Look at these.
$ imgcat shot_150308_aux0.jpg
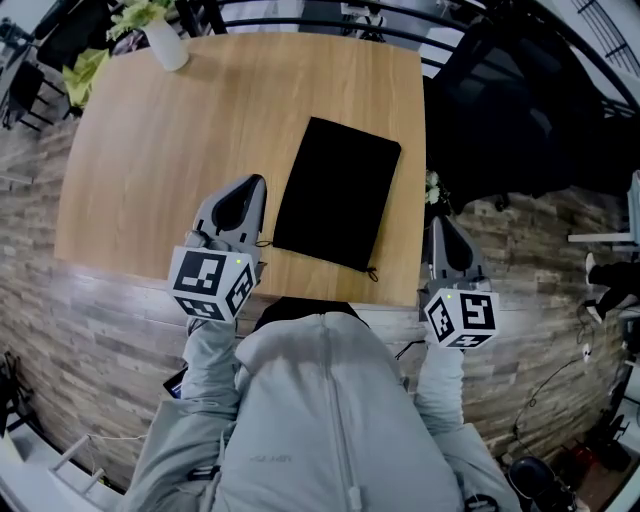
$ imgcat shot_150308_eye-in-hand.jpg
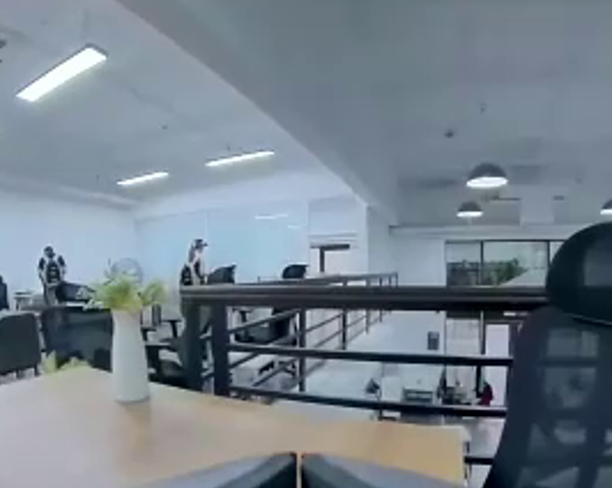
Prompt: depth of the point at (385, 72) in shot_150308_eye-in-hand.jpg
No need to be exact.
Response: 3.7 metres.

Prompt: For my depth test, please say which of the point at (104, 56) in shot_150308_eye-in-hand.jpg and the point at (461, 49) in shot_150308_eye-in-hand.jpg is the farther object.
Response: The point at (461, 49) in shot_150308_eye-in-hand.jpg.

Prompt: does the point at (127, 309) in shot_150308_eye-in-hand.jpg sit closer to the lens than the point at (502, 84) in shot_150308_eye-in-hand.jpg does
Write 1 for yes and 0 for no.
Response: 1

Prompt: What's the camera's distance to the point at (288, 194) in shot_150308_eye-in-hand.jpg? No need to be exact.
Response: 5.5 metres.

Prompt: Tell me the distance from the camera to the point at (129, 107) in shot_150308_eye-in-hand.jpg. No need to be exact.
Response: 4.0 metres.

